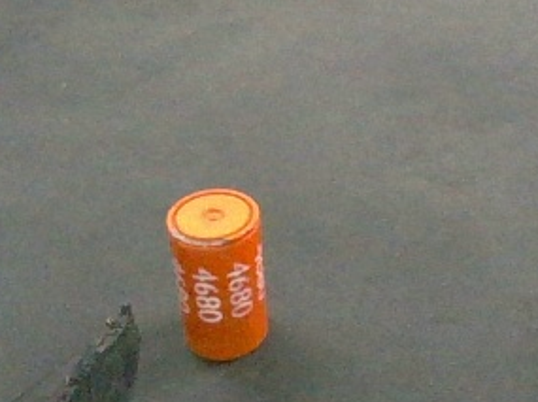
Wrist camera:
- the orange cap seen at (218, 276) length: 92 millimeters.
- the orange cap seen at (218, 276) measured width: 42 millimeters.
